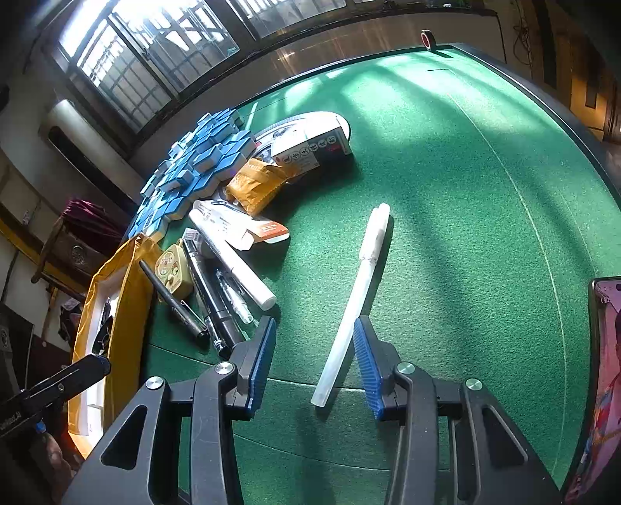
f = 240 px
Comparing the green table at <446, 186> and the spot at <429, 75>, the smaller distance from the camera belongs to the green table at <446, 186>.
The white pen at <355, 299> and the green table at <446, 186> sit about 11.7 centimetres from each other.
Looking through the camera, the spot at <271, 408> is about 13.4 centimetres away.
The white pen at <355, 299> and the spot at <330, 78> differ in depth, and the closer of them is the white pen at <355, 299>.
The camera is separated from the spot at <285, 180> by 21.6 centimetres.
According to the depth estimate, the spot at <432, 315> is 12.4 centimetres from the camera.
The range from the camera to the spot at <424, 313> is 12.7 centimetres.
